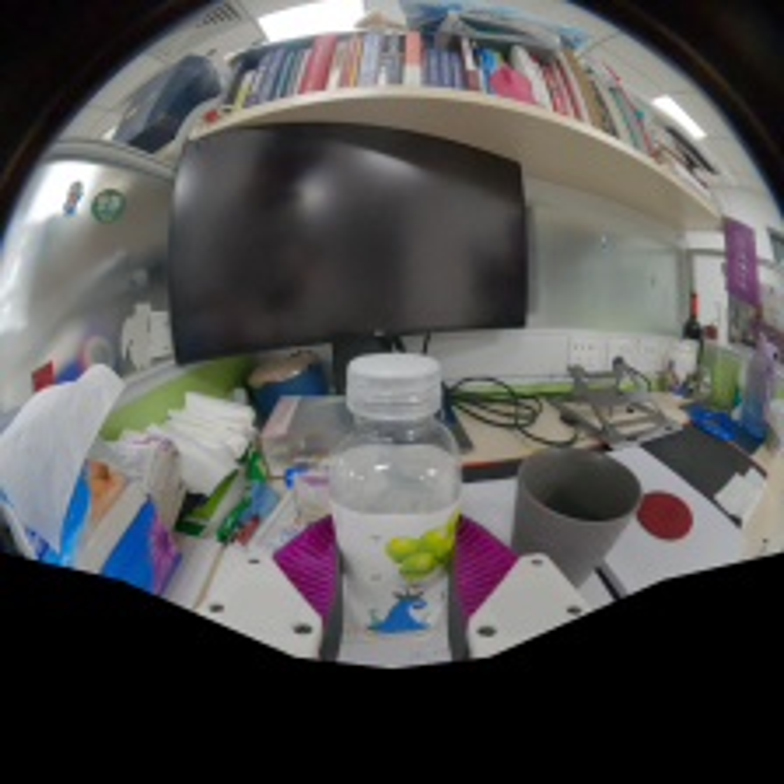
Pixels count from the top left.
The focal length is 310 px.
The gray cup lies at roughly 191 millimeters from the camera.
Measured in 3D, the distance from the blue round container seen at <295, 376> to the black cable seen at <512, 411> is 382 millimeters.
